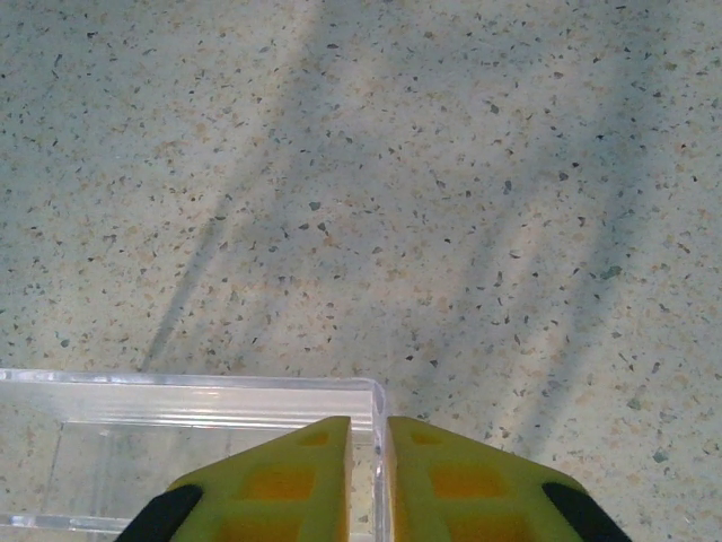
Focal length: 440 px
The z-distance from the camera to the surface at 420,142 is 6.6 inches.
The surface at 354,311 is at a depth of 6.3 inches.
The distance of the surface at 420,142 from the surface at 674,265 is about 3.9 inches.
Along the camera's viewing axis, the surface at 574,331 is 5.9 inches out.
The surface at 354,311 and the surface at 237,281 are 1.8 inches apart.
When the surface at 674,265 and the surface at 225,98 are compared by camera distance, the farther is the surface at 225,98.
